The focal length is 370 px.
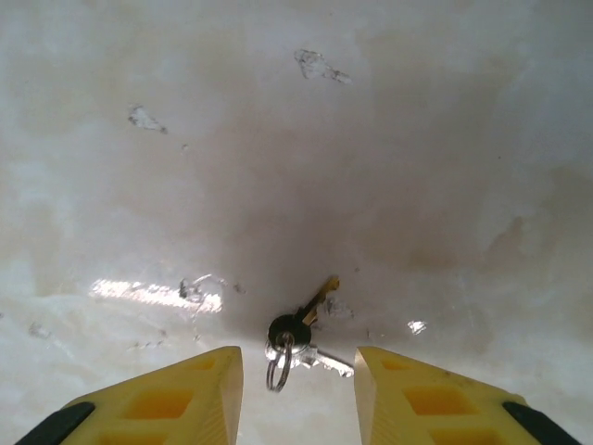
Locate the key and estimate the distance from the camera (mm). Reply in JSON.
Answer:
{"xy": [301, 321], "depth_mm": 114}

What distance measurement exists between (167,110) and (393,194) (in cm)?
6.9

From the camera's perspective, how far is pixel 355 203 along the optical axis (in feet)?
0.351

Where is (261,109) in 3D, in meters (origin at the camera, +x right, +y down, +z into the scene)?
(-0.010, -0.033, 0.103)

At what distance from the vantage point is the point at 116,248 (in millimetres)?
114

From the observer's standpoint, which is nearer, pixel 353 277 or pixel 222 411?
pixel 222 411

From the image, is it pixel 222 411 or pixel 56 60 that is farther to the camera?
pixel 56 60

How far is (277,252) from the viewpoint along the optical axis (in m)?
0.111

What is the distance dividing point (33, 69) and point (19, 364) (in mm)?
97

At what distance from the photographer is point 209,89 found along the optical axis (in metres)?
0.103

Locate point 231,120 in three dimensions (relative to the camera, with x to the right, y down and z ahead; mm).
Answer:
(-19, -30, 104)

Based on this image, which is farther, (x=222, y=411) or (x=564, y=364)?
(x=564, y=364)

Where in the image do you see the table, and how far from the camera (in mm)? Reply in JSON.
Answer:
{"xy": [417, 139], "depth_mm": 103}

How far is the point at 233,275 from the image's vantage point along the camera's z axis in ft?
0.372

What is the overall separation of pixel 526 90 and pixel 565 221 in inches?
1.55

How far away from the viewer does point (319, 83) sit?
10.1 centimetres

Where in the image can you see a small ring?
[277, 366]

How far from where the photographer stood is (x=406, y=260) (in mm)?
110

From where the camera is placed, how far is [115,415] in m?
0.062

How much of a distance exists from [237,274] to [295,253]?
0.063 feet
